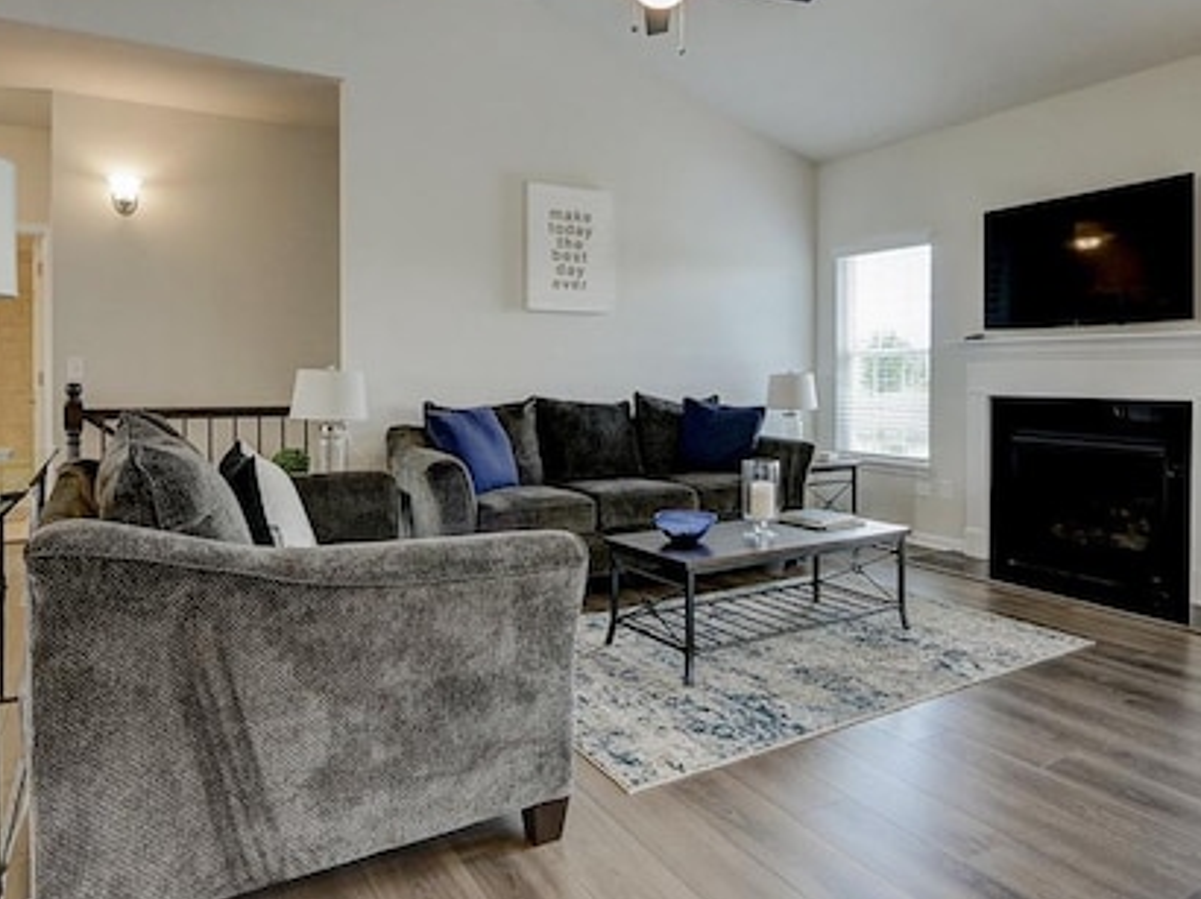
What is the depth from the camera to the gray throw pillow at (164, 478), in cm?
188.1
